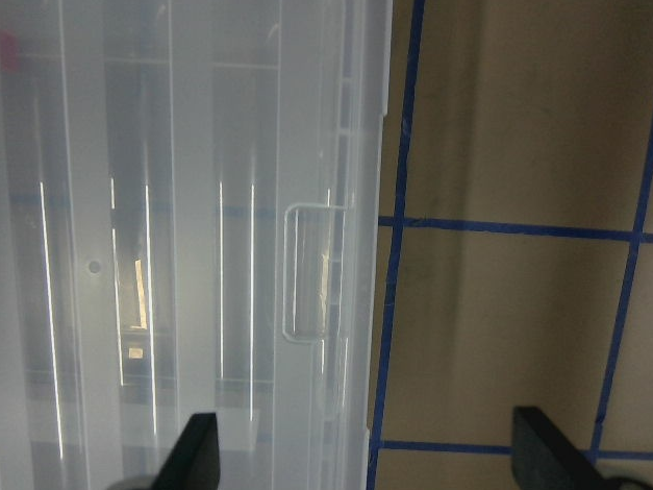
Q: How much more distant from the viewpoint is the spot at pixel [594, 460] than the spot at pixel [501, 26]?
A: 0.078 metres
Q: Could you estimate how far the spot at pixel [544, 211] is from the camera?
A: 0.465 metres
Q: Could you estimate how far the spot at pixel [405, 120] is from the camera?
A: 0.447 metres
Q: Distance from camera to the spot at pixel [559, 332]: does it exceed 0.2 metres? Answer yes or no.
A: yes
